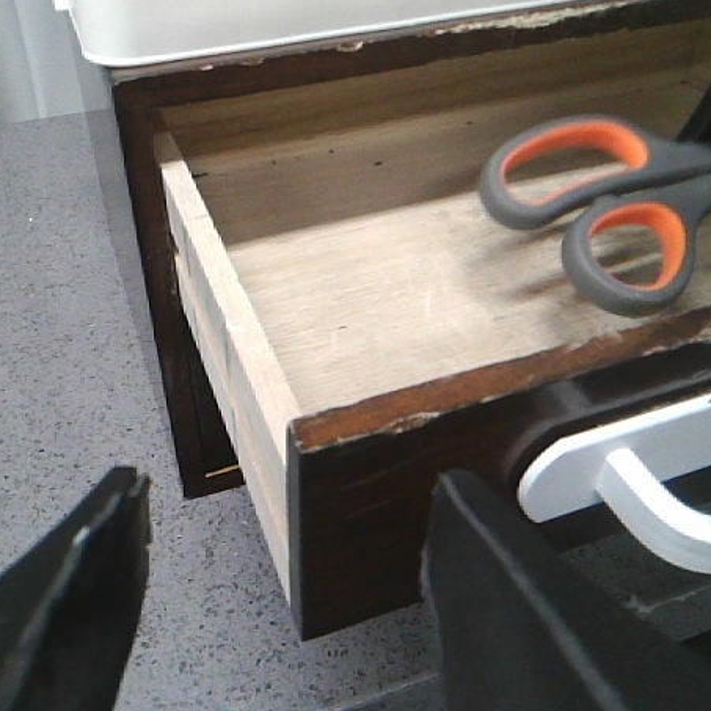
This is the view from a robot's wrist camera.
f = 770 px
gripper centering move for the grey-and-orange plastic-handled scissors at [598, 203] (centimetres; use signs: + is right and down) ... 11, -1
the dark brown glossy wooden drawer at [386, 507] offset from gripper (L/R) (centimetres; count right as positive) ... 2
the dark brown glossy wooden drawer at [386, 507] ahead of fingertips along the gripper's axis (centimetres) ... 5
forward gap from the fingertips along the gripper's axis to the grey-and-orange plastic-handled scissors at [598, 203] (centimetres) ... 17
